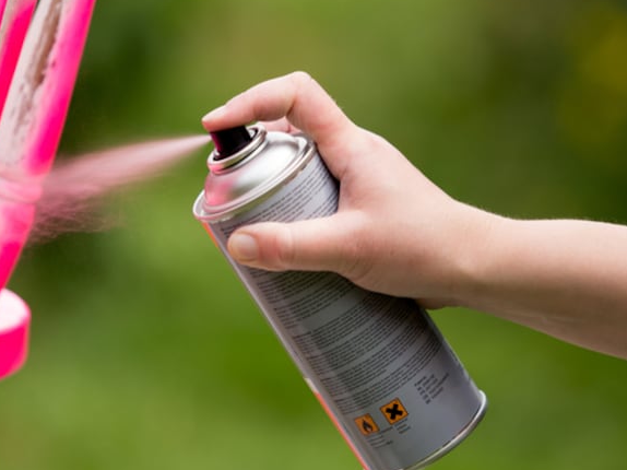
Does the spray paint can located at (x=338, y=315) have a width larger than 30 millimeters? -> yes
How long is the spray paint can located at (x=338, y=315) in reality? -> It's about 180 millimeters long.
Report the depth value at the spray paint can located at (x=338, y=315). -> 804 millimeters, roughly.
